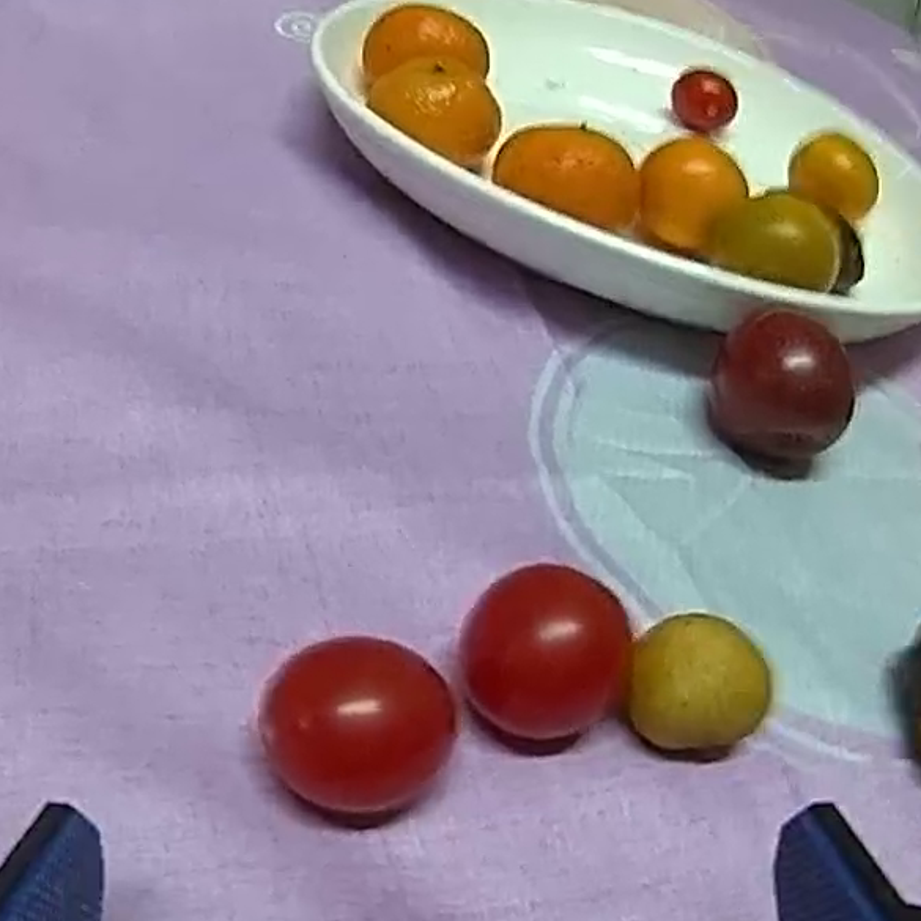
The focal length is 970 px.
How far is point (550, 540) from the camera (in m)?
0.21
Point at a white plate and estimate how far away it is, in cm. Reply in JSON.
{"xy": [562, 65], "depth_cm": 39.6}
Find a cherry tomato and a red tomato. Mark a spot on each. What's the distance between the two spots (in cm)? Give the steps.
Cherry tomato: pixel (361, 718), depth ≈ 14.2 cm
Red tomato: pixel (545, 639), depth ≈ 15.8 cm
Offset across the image ≈ 3.1 cm
Depth offset = 15.8 − 14.2 = 1.6 cm
Total distance = √(offset across the image² + depth offset²) = √(3.1² + 1.6²) = 3.5 cm
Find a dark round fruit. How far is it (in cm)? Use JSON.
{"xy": [781, 391], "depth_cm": 22.2}
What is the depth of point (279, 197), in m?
0.28
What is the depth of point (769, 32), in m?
0.54
